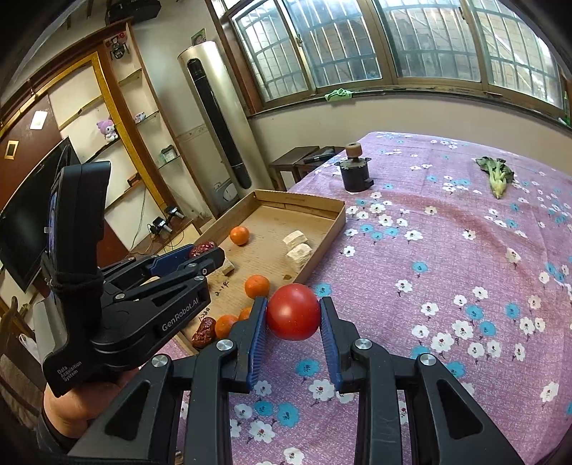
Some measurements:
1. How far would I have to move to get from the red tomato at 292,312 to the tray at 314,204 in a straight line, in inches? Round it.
11
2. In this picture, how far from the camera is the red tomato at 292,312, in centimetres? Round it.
10
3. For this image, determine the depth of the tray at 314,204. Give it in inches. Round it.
15
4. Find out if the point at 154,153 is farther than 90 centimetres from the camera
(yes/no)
Yes.
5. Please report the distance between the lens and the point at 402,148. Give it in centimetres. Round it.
52
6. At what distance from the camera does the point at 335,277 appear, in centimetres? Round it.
28
